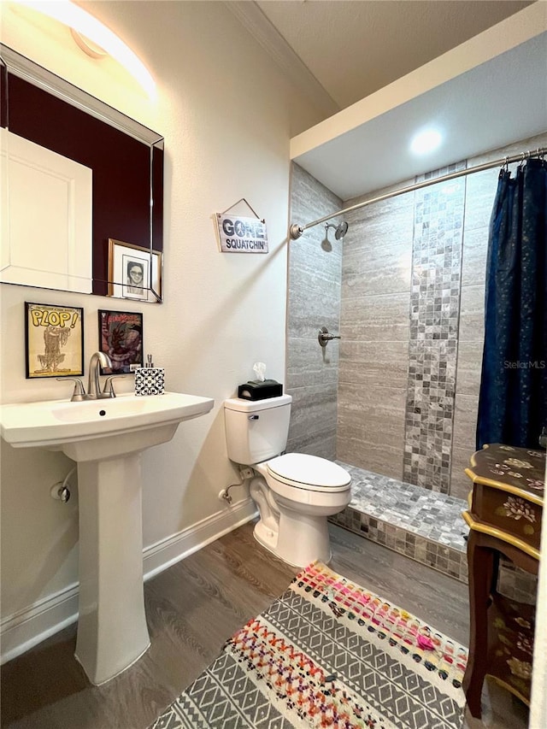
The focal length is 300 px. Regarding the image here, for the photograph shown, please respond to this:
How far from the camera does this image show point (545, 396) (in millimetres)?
1305

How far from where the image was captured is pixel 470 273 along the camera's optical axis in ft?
6.22

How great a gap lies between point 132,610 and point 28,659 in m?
0.39

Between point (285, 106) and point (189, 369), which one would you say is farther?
point (285, 106)

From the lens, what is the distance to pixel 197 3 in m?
1.39

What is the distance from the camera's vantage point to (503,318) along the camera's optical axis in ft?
4.60

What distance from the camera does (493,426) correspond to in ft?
4.59

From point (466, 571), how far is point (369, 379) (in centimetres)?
129

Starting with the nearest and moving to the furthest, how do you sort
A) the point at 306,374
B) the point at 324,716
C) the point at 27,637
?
the point at 324,716
the point at 27,637
the point at 306,374

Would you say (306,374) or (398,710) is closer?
(398,710)

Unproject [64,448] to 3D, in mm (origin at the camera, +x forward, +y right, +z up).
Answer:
(813, -567, -227)

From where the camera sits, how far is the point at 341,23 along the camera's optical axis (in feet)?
5.22

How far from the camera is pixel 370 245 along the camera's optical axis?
2.33 meters

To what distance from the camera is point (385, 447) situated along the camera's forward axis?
2275 millimetres

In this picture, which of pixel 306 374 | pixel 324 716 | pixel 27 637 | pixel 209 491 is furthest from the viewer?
pixel 306 374

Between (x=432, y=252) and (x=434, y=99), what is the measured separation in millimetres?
856

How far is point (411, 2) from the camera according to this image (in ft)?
4.82

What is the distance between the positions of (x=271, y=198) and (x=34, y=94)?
1147 millimetres

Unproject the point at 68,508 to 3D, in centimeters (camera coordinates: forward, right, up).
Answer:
(112, -77, -54)

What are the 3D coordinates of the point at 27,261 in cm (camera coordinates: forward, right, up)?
(100, -82, 34)

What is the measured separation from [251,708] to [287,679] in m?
0.13

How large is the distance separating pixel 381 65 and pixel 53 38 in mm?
1758

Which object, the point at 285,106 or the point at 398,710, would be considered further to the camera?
the point at 285,106
